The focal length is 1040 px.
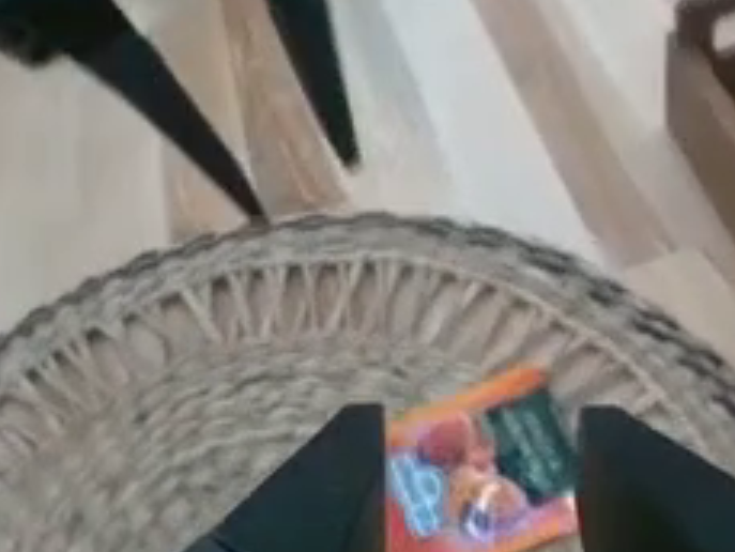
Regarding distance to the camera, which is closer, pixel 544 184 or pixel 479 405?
pixel 479 405

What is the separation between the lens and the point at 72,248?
0.494 metres

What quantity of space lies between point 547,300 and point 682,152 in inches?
3.89

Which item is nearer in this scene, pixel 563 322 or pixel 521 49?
pixel 563 322

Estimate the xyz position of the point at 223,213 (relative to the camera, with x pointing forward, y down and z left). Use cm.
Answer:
(48.8, -2.9, 6.7)

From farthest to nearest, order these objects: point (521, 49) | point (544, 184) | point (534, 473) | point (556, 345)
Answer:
point (521, 49), point (544, 184), point (556, 345), point (534, 473)

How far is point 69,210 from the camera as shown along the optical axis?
1.679 ft

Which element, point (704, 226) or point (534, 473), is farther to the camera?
point (704, 226)

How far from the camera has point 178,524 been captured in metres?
0.380

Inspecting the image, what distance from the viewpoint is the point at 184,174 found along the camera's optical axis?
0.512m

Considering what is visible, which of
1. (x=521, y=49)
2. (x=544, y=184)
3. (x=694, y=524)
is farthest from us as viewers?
(x=521, y=49)

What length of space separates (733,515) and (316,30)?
0.203 meters

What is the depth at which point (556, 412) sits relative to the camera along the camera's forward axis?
0.375m

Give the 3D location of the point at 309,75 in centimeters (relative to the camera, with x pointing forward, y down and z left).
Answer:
(26.6, -5.1, 1.5)

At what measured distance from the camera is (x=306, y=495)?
0.271ft

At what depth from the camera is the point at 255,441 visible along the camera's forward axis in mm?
396

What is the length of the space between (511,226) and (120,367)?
17.5cm

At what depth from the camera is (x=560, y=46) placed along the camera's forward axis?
51.4cm

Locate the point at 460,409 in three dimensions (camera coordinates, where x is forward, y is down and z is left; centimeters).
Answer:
(38.4, 4.9, -3.4)

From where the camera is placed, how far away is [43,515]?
39.8 centimetres

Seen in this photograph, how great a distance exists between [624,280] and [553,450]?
0.281 feet

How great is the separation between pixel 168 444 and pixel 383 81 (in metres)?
0.219

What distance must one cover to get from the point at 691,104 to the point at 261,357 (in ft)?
0.670
